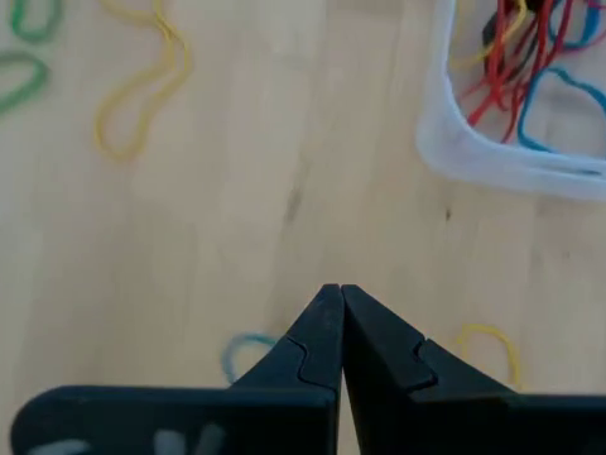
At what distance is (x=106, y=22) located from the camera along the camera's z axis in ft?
0.82

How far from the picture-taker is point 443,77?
0.24 meters

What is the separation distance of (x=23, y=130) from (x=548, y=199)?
1.033 ft

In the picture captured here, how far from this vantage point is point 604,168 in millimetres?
237

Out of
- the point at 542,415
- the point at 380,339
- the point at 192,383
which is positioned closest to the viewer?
the point at 542,415

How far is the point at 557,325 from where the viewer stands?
23.0cm

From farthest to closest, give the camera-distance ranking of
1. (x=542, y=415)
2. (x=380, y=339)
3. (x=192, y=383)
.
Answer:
(x=192, y=383) → (x=380, y=339) → (x=542, y=415)

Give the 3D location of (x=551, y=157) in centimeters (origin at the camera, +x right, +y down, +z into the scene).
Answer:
(14.3, -4.0, 24.0)

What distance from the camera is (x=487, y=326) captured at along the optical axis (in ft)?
0.76

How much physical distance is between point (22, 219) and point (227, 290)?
13.2 cm

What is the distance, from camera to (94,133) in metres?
0.24

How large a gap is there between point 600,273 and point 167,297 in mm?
246

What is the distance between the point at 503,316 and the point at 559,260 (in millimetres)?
45

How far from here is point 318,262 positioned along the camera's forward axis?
0.768 ft

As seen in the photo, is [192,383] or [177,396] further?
[192,383]

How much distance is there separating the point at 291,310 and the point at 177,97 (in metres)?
0.14

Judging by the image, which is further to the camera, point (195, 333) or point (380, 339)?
point (195, 333)

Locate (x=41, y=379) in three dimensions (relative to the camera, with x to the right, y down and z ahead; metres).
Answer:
(-0.151, 0.088, 0.227)

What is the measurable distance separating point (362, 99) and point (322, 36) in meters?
0.05

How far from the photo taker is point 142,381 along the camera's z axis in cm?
22.7

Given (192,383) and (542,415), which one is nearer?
(542,415)

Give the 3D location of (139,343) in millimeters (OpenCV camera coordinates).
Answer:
(-94, 66, 229)

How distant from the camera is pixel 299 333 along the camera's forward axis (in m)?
0.08
